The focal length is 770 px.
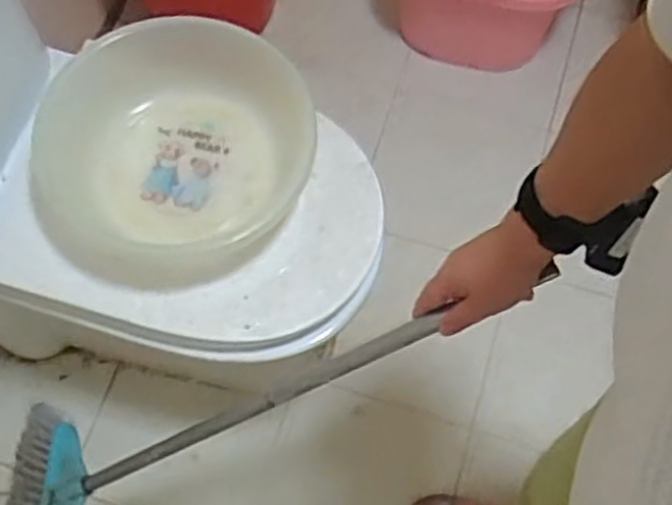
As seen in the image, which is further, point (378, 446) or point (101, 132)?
point (378, 446)

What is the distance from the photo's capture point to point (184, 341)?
35.35 inches

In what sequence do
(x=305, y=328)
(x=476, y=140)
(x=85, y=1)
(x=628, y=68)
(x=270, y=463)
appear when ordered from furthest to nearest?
(x=85, y=1) → (x=476, y=140) → (x=270, y=463) → (x=305, y=328) → (x=628, y=68)

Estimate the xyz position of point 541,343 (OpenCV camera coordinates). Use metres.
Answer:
(0.335, 0.149, 1.275)

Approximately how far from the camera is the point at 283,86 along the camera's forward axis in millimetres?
1010

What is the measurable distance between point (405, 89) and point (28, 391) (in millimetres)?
912

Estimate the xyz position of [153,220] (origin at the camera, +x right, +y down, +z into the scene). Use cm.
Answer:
(-21.8, -3.8, 91.1)

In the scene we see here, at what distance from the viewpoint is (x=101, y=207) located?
2.962 feet

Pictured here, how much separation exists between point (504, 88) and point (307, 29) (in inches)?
17.65

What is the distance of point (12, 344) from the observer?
4.178ft

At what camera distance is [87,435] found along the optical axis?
1.292 meters

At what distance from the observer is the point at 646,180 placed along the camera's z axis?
0.542 metres

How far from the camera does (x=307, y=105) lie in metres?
1.027

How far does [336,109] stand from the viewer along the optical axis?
65.75 inches

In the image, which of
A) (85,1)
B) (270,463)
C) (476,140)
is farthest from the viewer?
(85,1)

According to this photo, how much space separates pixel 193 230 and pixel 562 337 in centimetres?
67.4

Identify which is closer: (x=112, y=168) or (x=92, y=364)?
(x=112, y=168)

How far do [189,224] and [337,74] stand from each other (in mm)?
882

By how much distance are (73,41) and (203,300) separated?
113.4cm

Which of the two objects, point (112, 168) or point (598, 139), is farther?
point (112, 168)

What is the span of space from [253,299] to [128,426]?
1.822 ft

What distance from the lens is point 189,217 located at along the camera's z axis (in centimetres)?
91.9

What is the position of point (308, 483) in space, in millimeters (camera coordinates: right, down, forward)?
(-46, 382, 1256)
